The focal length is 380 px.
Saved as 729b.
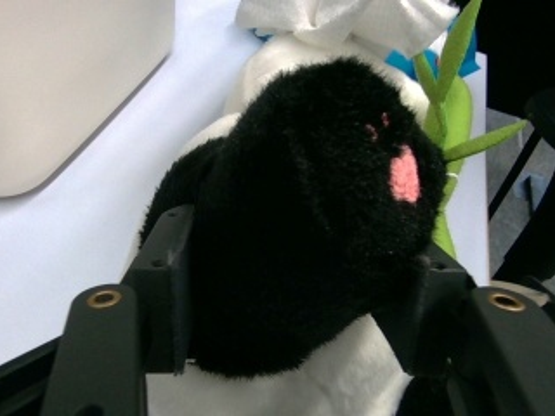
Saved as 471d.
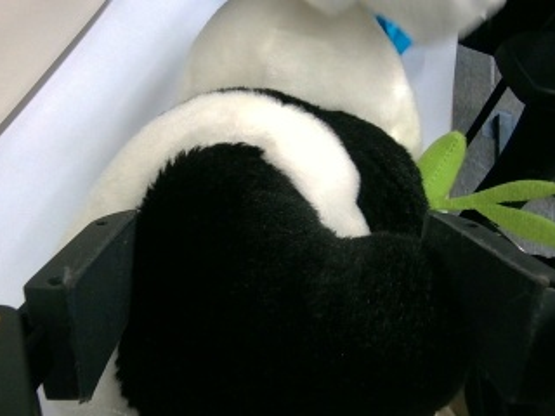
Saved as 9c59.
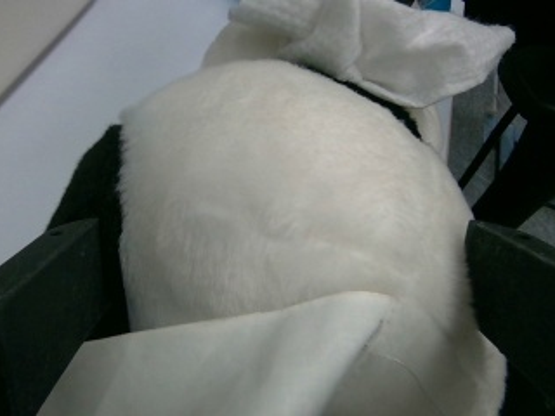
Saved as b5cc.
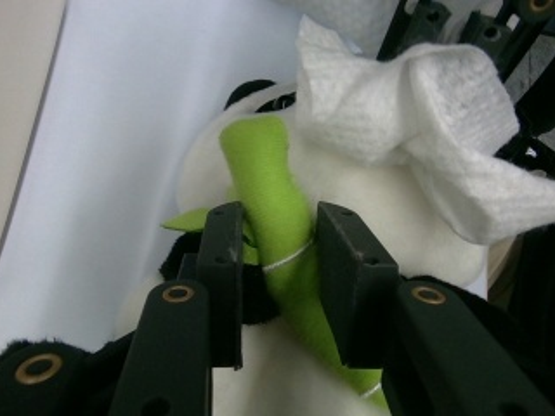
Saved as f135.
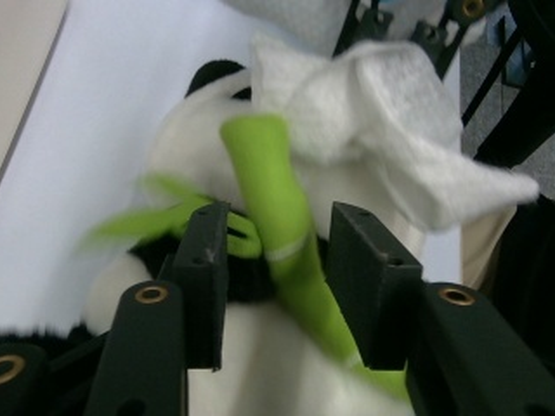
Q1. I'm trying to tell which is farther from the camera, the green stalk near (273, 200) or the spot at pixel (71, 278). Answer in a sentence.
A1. Between the green stalk near (273, 200) and the spot at pixel (71, 278), the object deeper in the scene is the spot at pixel (71, 278).

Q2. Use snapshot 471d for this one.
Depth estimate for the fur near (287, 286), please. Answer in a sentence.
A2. Seen from the camera, the fur near (287, 286) lies at a depth of 8.1 cm.

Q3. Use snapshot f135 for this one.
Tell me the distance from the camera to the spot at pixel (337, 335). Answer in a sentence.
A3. The camera sees the spot at pixel (337, 335) at a depth of 9.8 cm.

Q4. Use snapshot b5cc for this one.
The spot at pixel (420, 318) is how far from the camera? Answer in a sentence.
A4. The picture puts the spot at pixel (420, 318) at a depth of 6.4 cm.

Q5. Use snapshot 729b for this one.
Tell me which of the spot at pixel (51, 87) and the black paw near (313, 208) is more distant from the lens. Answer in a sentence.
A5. Of the spot at pixel (51, 87) and the black paw near (313, 208), the more distant from the viewpoint is the spot at pixel (51, 87).

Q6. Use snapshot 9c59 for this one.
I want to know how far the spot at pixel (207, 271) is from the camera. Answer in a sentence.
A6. The z-distance from the camera to the spot at pixel (207, 271) is 8.0 cm.

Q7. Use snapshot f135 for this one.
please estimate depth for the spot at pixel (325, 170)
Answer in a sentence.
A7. The camera is separated from the spot at pixel (325, 170) by 12.0 cm.

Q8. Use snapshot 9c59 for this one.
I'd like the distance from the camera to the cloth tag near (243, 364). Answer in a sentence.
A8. Looking through the camera, the cloth tag near (243, 364) is about 6.9 cm away.

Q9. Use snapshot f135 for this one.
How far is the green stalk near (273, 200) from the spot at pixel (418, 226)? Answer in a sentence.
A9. The direct distance between the green stalk near (273, 200) and the spot at pixel (418, 226) works out to 5.0 cm.

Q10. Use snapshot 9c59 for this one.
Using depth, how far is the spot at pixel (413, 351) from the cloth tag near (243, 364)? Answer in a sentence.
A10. The segment joining the spot at pixel (413, 351) and the cloth tag near (243, 364) has a length of 3.6 cm.

